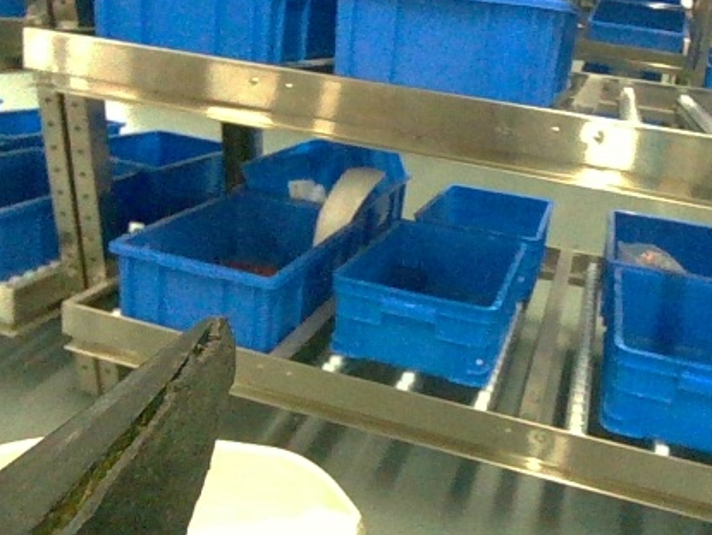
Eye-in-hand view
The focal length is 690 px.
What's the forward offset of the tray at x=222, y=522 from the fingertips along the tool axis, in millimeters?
Approx. 88 mm.
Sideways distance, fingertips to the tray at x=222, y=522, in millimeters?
Left: 94 mm.
